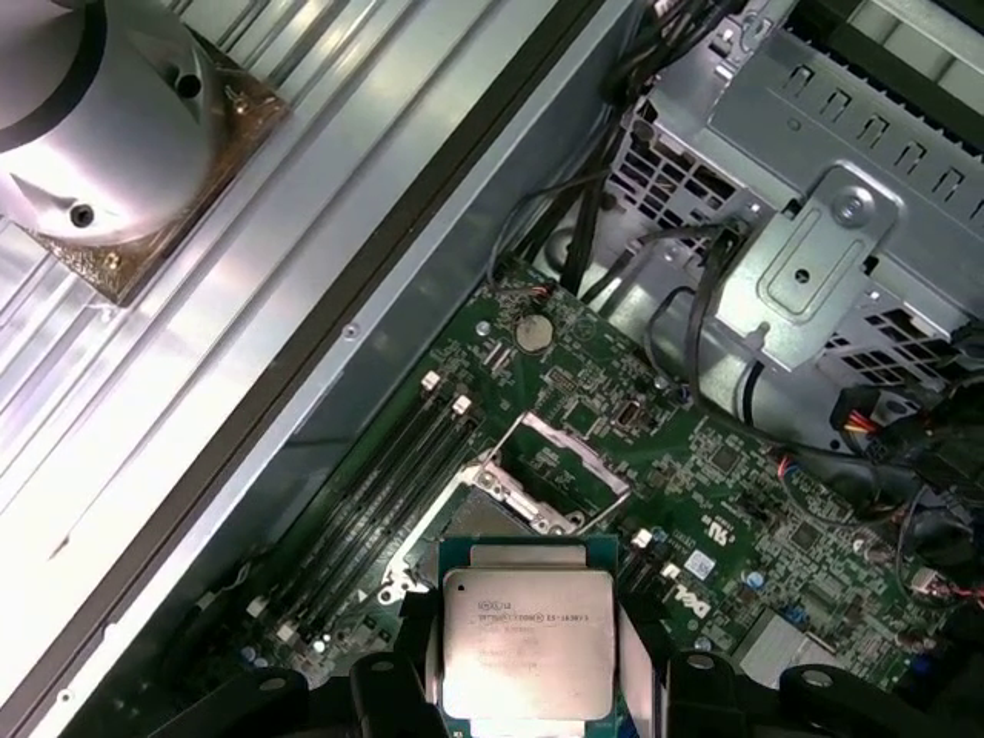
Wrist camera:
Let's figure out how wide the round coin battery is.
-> 2.1 cm
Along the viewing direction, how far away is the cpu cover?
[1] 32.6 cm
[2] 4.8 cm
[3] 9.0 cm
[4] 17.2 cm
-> [1]
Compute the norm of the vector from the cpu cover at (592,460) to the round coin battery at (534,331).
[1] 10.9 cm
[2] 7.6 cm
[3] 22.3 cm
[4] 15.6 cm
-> [2]
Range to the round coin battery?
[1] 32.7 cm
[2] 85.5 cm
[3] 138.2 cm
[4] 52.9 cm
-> [1]
